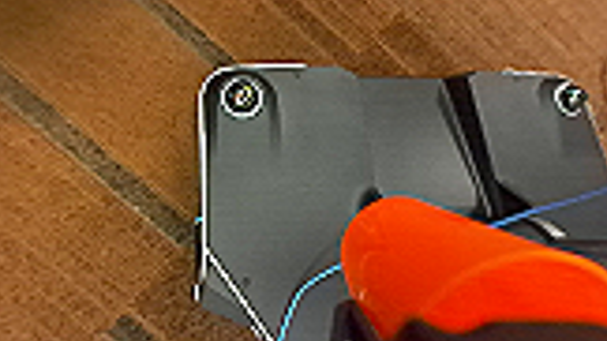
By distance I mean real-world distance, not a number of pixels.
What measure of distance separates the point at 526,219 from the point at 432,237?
1.559 feet

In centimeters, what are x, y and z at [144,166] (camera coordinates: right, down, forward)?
(-31.8, -0.8, 67.8)

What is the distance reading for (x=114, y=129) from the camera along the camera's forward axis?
2.213 ft

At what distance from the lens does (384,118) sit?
506mm

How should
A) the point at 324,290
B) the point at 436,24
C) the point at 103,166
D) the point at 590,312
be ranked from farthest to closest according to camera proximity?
the point at 436,24 > the point at 103,166 > the point at 324,290 > the point at 590,312

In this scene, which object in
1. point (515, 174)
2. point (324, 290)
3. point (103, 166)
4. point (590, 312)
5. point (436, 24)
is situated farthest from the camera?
point (436, 24)

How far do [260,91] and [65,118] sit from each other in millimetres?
453

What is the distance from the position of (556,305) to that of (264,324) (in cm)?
33.2

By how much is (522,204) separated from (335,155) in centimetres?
30.6

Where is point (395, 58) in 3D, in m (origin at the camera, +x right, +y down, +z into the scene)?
(0.230, -0.283, 0.852)

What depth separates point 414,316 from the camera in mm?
111

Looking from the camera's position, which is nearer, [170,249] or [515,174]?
[515,174]

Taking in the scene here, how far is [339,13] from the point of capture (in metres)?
0.83

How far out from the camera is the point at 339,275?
425 millimetres

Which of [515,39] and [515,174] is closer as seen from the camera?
[515,174]

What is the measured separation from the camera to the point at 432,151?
1.706 feet

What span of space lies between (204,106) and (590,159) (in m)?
0.62

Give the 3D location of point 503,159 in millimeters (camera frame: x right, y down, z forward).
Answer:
(313, -18, 530)

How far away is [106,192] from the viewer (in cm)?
65.9

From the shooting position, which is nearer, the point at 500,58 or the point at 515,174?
the point at 515,174

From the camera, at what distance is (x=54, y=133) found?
25.64 inches

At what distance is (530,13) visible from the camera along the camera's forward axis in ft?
3.22

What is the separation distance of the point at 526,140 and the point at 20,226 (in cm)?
89.5
